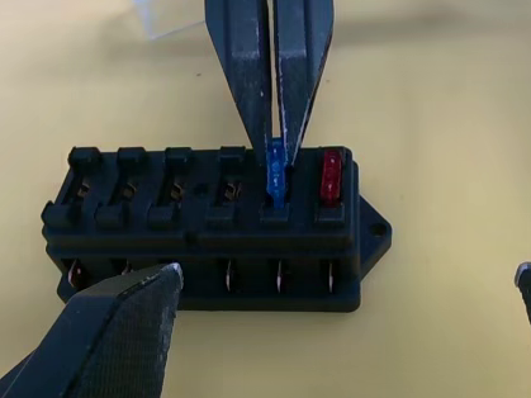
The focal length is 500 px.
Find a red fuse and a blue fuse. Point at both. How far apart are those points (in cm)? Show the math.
Red fuse: pixel (333, 166), depth: about 14.7 cm
Blue fuse: pixel (276, 154), depth: about 14.8 cm
Difference in the image plane: about 1.7 cm
Depth difference = 14.8 - 14.7 = 0.1 cm
Total distance = sqrt(difference in the image plane^2 + depth difference^2) = sqrt(1.7^2 + 0.1^2) = 1.7 cm
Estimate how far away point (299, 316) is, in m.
0.16
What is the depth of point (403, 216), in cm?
17.4
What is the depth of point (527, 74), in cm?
21.5
